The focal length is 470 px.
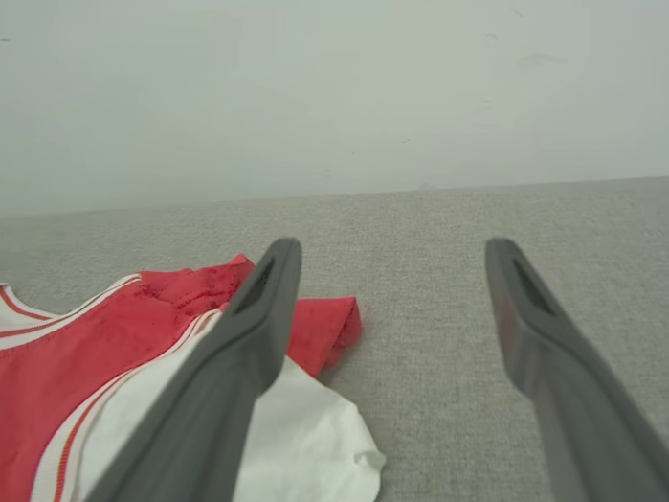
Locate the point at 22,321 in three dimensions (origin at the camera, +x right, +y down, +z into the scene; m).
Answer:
(-0.198, 0.044, 0.321)

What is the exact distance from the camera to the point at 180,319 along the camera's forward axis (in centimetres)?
27.9

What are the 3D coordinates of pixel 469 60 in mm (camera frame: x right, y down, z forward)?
(156, -221, 515)

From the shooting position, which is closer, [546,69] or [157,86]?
[546,69]

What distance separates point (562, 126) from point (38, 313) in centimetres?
54.7

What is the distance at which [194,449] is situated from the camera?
0.07 m

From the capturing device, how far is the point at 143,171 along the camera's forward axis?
2.207 ft

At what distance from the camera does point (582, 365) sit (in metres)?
0.07

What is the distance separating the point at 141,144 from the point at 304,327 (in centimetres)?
50.0

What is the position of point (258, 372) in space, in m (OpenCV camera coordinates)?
(-0.013, 0.021, 0.086)

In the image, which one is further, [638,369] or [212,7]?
[212,7]

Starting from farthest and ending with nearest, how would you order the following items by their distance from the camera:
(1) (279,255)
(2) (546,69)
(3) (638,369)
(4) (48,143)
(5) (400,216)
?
(4) (48,143) → (2) (546,69) → (5) (400,216) → (3) (638,369) → (1) (279,255)

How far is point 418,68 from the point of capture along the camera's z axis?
0.53 meters

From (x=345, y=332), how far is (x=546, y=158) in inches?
17.05

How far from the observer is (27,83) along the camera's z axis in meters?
0.63

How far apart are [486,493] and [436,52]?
47.2 centimetres

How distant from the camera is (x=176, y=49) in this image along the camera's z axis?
572mm

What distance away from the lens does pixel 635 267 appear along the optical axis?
269mm

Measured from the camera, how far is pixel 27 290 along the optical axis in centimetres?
35.9

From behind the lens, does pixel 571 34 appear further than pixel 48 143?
No

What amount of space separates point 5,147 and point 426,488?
749 mm

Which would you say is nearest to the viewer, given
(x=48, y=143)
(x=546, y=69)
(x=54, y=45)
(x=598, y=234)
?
(x=598, y=234)

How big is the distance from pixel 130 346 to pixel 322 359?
0.11 meters
